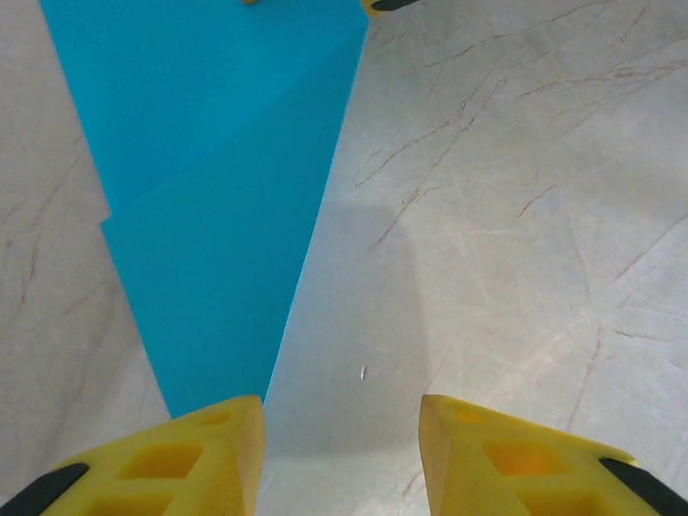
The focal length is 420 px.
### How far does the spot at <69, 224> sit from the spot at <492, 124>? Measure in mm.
147 mm

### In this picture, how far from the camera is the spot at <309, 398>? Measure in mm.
133 mm

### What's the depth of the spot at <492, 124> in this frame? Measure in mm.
148 mm

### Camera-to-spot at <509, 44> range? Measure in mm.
152 mm

